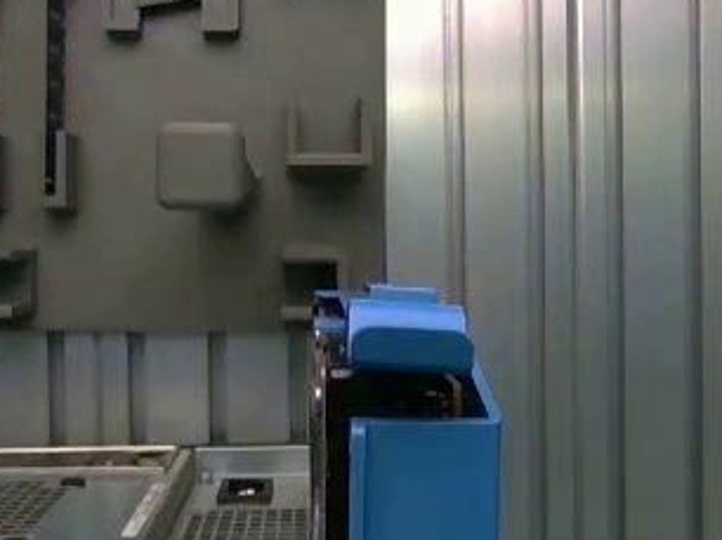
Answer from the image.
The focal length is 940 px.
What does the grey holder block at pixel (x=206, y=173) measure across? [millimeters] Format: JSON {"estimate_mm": 32}
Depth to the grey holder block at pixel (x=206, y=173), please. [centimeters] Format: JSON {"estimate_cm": 31.6}
